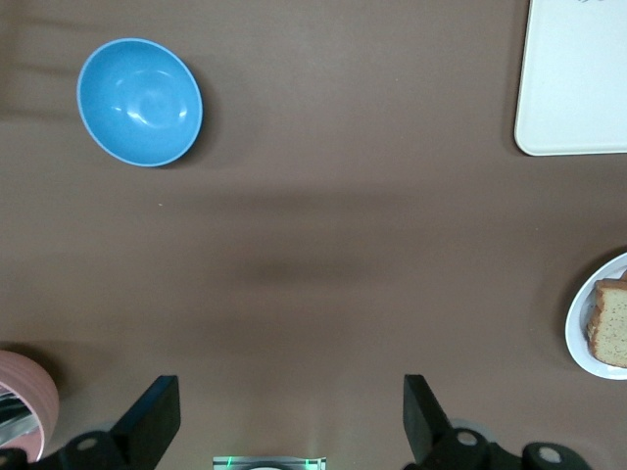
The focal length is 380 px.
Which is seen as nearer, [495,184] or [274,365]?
[495,184]

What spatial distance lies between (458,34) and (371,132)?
0.154 m

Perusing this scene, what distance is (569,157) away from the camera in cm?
50.8

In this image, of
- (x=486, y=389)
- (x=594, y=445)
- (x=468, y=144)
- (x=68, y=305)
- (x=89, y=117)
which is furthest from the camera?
(x=594, y=445)

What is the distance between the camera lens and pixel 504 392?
62.1 centimetres

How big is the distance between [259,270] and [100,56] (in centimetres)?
31.4

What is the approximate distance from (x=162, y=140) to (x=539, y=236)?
1.730ft

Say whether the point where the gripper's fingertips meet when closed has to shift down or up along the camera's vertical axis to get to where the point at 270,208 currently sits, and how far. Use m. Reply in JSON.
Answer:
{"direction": "up", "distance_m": 0.104}

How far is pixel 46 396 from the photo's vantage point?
51.6cm

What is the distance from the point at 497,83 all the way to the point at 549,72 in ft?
0.216

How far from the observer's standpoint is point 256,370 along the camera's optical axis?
0.588 meters

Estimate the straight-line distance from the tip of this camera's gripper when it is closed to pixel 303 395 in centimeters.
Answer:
48.0

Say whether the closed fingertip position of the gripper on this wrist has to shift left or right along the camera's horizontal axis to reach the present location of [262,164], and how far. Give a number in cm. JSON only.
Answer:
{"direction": "left", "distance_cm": 6.1}

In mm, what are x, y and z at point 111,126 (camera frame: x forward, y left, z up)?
(439, 240, 132)

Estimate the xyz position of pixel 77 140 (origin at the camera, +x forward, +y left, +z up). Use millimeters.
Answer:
(475, 302, 125)

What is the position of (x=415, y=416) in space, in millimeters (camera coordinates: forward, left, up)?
(130, -34, -61)

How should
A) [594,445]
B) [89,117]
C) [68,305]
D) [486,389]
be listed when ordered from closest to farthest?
[89,117], [68,305], [486,389], [594,445]

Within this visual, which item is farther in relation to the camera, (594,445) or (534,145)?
(594,445)

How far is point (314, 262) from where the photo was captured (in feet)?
1.765

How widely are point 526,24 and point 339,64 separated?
0.231m

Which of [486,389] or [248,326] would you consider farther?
[486,389]

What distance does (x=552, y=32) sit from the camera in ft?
1.505

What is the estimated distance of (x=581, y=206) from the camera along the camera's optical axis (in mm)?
530

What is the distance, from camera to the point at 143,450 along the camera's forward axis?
12.0 centimetres

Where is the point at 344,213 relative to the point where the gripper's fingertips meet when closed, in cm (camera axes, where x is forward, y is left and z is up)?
(35.4, -4.8, 9.7)

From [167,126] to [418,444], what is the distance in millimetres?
449

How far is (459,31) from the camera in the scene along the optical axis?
45.5cm
